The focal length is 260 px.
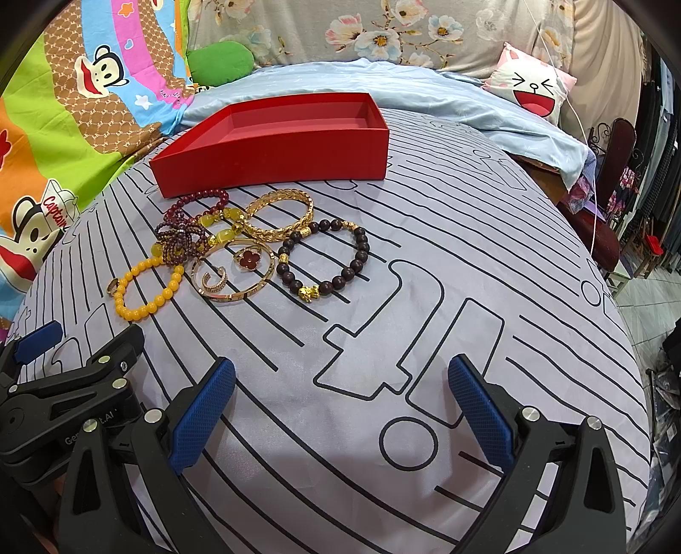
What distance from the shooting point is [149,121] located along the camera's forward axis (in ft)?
1.399

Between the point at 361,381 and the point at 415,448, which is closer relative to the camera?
the point at 415,448

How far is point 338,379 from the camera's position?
11.8 cm

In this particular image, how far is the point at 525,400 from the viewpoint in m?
0.102

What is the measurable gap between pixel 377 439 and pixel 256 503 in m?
0.061

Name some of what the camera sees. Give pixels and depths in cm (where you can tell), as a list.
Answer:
- dark chair (608,170)
- red clover ring (249,261)
- yellow bead bracelet (144,294)
- white cat-face pillow (532,89)
- gold bangle (278,215)
- empty red box (272,149): 20.1 cm

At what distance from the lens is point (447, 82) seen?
0.779 m

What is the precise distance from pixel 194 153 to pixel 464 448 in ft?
0.963

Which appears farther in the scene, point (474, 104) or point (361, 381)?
point (474, 104)

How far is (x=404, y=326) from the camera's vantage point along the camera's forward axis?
0.135 meters

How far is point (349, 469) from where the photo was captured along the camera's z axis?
91 mm

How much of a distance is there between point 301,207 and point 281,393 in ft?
0.487

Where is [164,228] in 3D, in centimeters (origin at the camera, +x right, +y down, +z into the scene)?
(-16.7, -5.5, 20.2)

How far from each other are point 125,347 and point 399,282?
16.3 cm

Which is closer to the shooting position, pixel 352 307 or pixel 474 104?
pixel 352 307

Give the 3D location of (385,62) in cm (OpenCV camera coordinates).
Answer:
(21.4, -109.8, 92.7)

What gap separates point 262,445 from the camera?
0.097 metres

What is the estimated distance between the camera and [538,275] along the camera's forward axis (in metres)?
0.156
